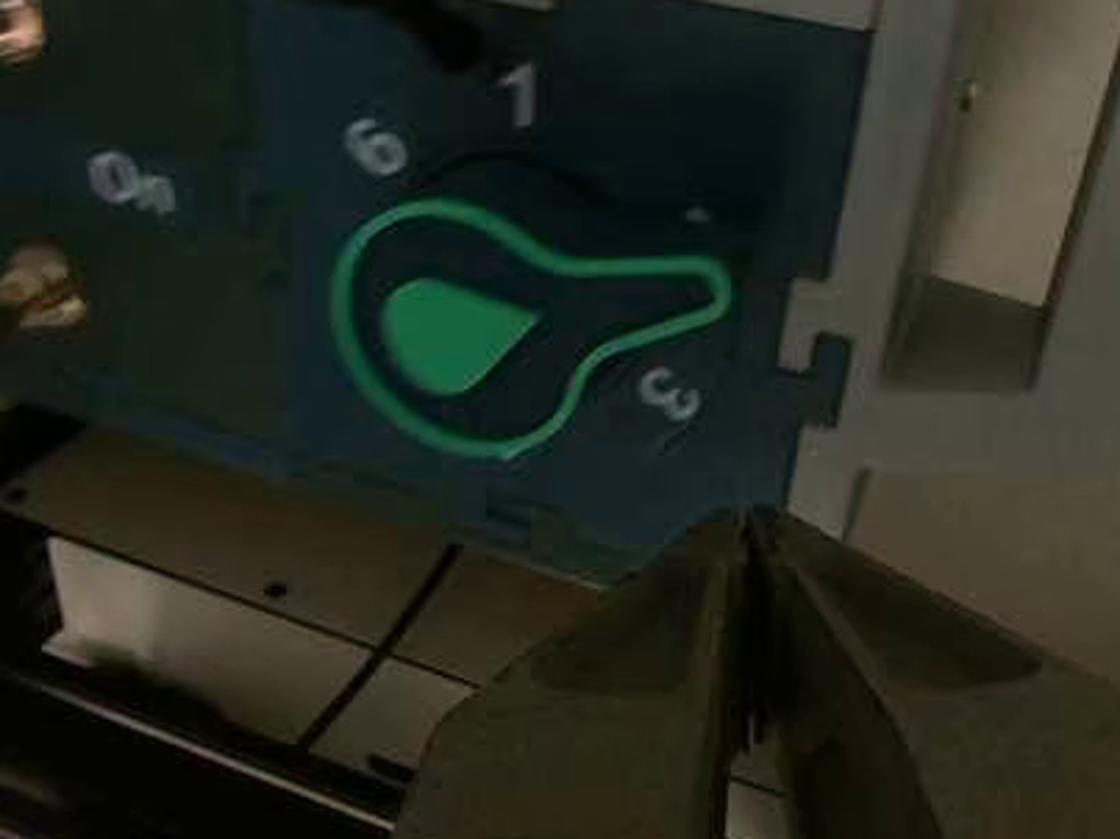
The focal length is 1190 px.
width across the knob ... 57 mm.
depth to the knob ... 173 mm.
